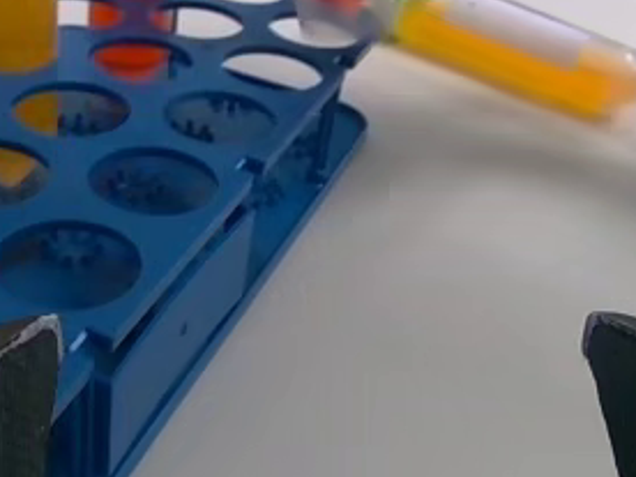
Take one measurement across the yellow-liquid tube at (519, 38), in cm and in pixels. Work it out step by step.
Actual span ≈ 3.3 cm
Edge pixels: (499, 87), (533, 9)
Span in pixels = √((533 − 499)² + (87 − 9)²) = 85 px
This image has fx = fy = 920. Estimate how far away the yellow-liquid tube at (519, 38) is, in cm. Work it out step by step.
Depth = focal length × actual span / span in pixels = 920 × 3.3 / 85 = 35.7 cm
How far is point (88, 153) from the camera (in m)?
0.20
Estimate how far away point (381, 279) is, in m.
0.26
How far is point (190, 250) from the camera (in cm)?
18.3
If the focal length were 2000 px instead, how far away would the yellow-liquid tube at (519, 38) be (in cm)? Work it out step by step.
Depth = focal length × actual span / span in pixels = 2000 × 3.3 / 85 = 77.6 cm
